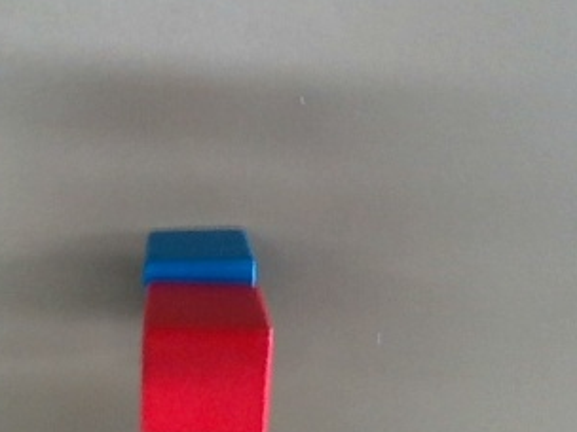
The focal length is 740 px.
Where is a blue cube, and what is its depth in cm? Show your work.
Location: (183, 256)
Edge pixels: (147, 254), (253, 256)
Size in the image = √((253 − 147)² + (256 − 254)²) = 106 px
Real size ≈ 4.9 cm
Distance = focal length × real size ÷ size in the image = 740 × 4.9 ÷ 106 = 34.2 cm
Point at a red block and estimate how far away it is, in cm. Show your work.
Location: (209, 336)
Edge pixels: (143, 362), (270, 362)
Size in the image = 270 − 143 = 127 px
Real size ≈ 4.7 cm
Distance = focal length × real size ÷ size in the image = 740 × 4.7 ÷ 127 = 27.4 cm
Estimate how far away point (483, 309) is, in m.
0.383
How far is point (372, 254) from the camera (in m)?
0.373
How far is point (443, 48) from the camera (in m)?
0.346
